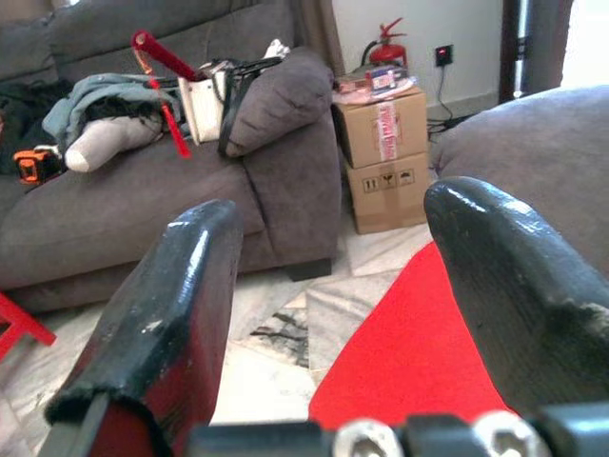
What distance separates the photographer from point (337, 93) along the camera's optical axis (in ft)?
3.781

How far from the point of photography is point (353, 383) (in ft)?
1.373

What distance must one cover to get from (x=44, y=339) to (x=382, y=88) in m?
1.206

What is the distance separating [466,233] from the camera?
0.079m

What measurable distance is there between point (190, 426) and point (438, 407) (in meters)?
0.274

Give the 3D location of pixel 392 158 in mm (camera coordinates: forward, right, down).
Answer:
(1088, 253, -187)

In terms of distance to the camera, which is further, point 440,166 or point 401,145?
point 401,145

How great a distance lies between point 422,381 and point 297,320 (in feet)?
2.278

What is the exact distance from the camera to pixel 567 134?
0.345 metres

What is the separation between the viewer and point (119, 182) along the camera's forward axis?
95.5 cm

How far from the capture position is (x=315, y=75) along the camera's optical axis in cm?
84.7

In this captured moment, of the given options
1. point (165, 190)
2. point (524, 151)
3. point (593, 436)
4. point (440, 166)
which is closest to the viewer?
point (593, 436)

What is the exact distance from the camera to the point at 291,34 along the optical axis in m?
1.237

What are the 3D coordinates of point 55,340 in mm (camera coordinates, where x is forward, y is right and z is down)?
(1141, -745, 349)

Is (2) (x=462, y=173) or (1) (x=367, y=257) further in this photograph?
(1) (x=367, y=257)

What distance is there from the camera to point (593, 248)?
11.75 inches

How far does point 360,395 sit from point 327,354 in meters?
0.505
